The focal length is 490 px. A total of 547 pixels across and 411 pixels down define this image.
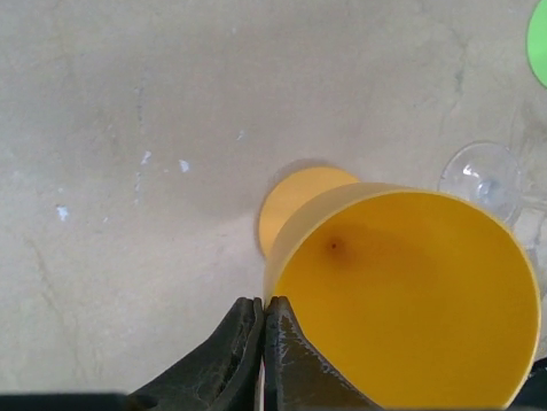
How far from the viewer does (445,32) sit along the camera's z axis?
31.6 cm

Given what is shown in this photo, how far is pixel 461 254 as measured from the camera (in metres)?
0.160

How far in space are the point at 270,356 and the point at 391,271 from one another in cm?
10.6

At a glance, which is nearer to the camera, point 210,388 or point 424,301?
point 210,388

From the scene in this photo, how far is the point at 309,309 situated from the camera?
0.200 meters

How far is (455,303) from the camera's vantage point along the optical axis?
0.546 ft

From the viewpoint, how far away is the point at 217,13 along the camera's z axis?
0.278 meters

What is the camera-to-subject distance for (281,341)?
10.2cm

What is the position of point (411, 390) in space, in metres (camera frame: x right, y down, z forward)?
(0.047, 0.063, 0.162)

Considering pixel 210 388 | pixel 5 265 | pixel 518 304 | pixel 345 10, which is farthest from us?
pixel 345 10

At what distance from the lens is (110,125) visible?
27.3cm

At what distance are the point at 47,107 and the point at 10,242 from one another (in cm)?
7.5

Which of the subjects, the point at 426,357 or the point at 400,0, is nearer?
the point at 426,357

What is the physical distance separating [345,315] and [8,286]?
0.190 m

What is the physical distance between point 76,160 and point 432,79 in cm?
22.3

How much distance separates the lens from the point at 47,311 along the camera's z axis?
280 mm

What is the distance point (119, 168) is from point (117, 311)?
8.4 centimetres

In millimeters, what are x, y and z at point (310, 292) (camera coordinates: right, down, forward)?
(15, 36, 204)

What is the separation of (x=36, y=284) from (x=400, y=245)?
0.670 feet

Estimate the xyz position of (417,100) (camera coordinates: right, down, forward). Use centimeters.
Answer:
(9.4, -6.8, 31.9)

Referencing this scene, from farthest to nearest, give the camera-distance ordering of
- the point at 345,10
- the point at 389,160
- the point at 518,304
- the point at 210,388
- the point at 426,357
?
the point at 389,160 > the point at 345,10 > the point at 426,357 > the point at 518,304 > the point at 210,388

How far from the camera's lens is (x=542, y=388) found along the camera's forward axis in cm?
38.5

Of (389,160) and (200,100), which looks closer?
(200,100)
